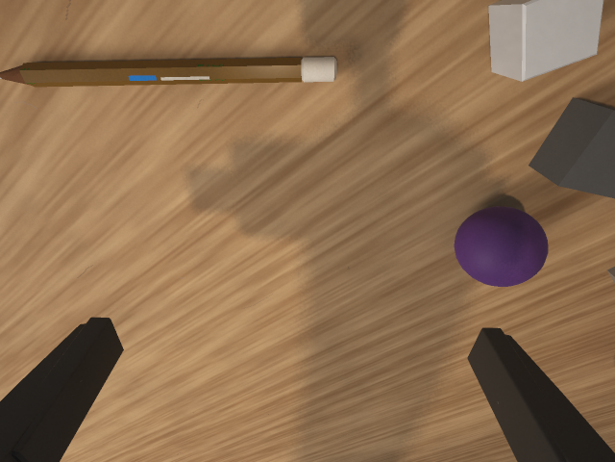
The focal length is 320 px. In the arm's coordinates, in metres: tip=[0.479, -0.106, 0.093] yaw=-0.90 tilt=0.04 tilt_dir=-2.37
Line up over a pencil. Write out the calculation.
Pencil: at (174, 71)
Where the gripper would land: (302, 185)
Offset right in the picture ≈ -0.056 m
Offset up in the picture ≈ 0.056 m
Picture right, in the arm's axes = (cos(yaw), sin(yaw)) = (cos(-0.90), sin(-0.90)) = (0.622, -0.783)
Picture up, in the arm's axes = (-sin(yaw), cos(yaw)) = (0.783, 0.622)
Move = offset right × picture right + offset up × picture up = -0.056 × (0.622, -0.783) + 0.056 × (0.783, 0.622) = (0.009, 0.079) m
Target = tip + move = (0.479, -0.106) + (0.009, 0.079) = (0.488, -0.027) m
Distance to move = √(0.009² + 0.079²) = 0.080 m
Lined up before the move (within 0.02 m)? 0.080 ≥ 0.02, so no
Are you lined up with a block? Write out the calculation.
Block: at (580, 149)
Where the gripper would land: (302, 185)
Offset right in the picture ≈ 0.121 m
Offset up in the picture ≈ 0.034 m
Picture right, in the arm's axes = (cos(yaw), sin(yaw)) = (cos(-0.90), sin(-0.90)) = (0.622, -0.783)
Picture up, in the arm's axes = (-sin(yaw), cos(yaw)) = (0.783, 0.622)
Move = offset right × picture right + offset up × picture up = 0.121 × (0.622, -0.783) + 0.034 × (0.783, 0.622) = (0.102, -0.074) m
Target = tip + move = (0.479, -0.106) + (0.102, -0.074) = (0.581, -0.180) m
Distance to move = √(0.102² + (-0.074)²) = 0.126 m
Lined up (within 0.02 m)? 0.126 ≥ 0.02, so no
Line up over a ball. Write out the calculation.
Ball: at (501, 246)
Where the gripper would land: (302, 185)
Offset right in the picture ≈ 0.095 m
Offset up in the picture ≈ -0.010 m
Picture right, in the arm's axes = (cos(yaw), sin(yaw)) = (cos(-0.90), sin(-0.90)) = (0.622, -0.783)
Picture up, in the arm's axes = (-sin(yaw), cos(yaw)) = (0.783, 0.622)
Move = offset right × picture right + offset up × picture up = 0.095 × (0.622, -0.783) + (-0.010) × (0.783, 0.622) = (0.051, -0.081) m
Target = tip + move = (0.479, -0.106) + (0.051, -0.081) = (0.530, -0.187) m
Distance to move = √(0.051² + (-0.081)²) = 0.096 m
Lined up before the move (within 0.02 m)? 0.096 ≥ 0.02, so no
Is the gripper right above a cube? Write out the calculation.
Cube: at (542, 35)
Where the gripper would land: (302, 185)
Offset right in the picture ≈ 0.082 m
Offset up in the picture ≈ 0.075 m
Picture right, in the arm's axes = (cos(yaw), sin(yaw)) = (cos(-0.90), sin(-0.90)) = (0.622, -0.783)
Picture up, in the arm's axes = (-sin(yaw), cos(yaw)) = (0.783, 0.622)
Move = offset right × picture right + offset up × picture up = 0.082 × (0.622, -0.783) + 0.075 × (0.783, 0.622) = (0.110, -0.018) m
Target = tip + move = (0.479, -0.106) + (0.110, -0.018) = (0.589, -0.124) m
Distance to move = √(0.110² + (-0.018)²) = 0.111 m
Lined up (within 0.02 m)? 0.111 ≥ 0.02, so no
